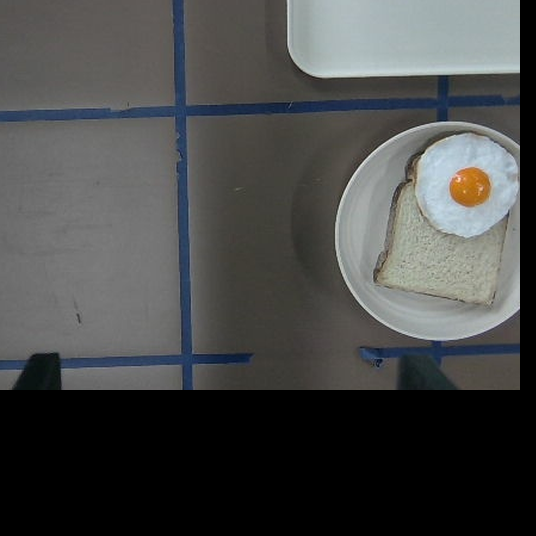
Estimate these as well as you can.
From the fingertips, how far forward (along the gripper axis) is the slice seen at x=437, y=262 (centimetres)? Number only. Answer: 34.0
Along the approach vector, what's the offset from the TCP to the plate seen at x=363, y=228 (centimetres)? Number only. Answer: 35.6
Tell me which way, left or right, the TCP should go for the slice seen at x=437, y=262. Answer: right
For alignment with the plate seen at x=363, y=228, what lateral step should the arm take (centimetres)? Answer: 15.7 right
